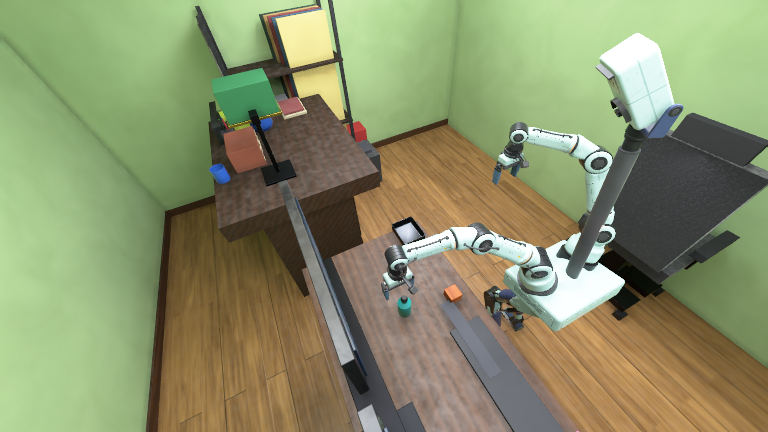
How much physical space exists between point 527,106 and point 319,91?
1836 millimetres

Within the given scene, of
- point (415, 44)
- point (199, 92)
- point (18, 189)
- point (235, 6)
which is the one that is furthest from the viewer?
point (415, 44)

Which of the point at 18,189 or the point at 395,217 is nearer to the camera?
the point at 18,189

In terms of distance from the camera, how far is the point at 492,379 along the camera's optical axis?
1.064 meters

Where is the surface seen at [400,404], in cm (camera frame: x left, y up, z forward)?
(-6.1, -70.1, 104.5)

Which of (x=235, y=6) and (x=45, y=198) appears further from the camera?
(x=235, y=6)

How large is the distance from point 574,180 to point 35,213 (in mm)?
3550

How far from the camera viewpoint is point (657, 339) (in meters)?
1.809

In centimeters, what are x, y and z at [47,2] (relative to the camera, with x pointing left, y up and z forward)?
(203.5, 129.1, 169.9)

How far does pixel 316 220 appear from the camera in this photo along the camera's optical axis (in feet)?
5.601

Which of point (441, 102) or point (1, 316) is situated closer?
point (1, 316)

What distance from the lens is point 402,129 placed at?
348.3cm

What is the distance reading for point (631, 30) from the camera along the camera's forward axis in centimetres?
166.1

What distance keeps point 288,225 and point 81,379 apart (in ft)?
3.972

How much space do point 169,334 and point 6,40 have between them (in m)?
2.110

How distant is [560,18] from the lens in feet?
6.530

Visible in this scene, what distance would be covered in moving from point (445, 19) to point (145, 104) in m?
2.799

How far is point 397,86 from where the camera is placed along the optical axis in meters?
3.074

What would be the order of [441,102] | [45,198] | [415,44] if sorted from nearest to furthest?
[45,198] → [415,44] → [441,102]

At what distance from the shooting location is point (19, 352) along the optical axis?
3.824 feet

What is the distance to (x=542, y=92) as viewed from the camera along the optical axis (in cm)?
232.5

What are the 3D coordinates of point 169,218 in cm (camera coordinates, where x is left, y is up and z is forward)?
(216.8, -2.5, 283.9)

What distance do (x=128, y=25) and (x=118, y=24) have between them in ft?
0.172
